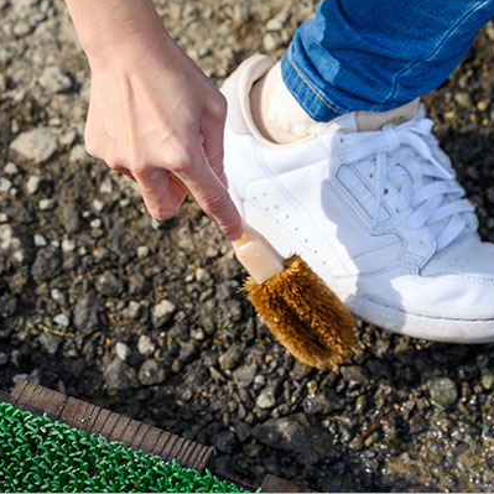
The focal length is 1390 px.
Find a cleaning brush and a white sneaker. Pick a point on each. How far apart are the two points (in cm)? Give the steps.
Cleaning brush: pixel (295, 303), depth ≈ 91.2 cm
White sneaker: pixel (377, 219), depth ≈ 94.3 cm
Gap in the image plane ≈ 7.7 cm
Depth gap = 94.3 - 91.2 = 3.1 cm
Total distance = √(gap in the image plane² + depth gap²) = √(7.7² + 3.1²) = 8.3 cm
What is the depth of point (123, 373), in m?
0.96
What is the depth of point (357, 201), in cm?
94.0
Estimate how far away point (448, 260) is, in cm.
94.9
